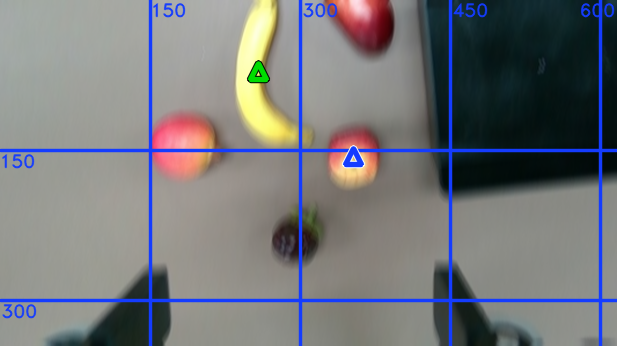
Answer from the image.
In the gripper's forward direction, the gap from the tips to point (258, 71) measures 0.40 m.
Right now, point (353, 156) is 0.37 m from the gripper tips.
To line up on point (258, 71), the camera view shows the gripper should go up.
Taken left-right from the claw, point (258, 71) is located 0.08 m to the left.
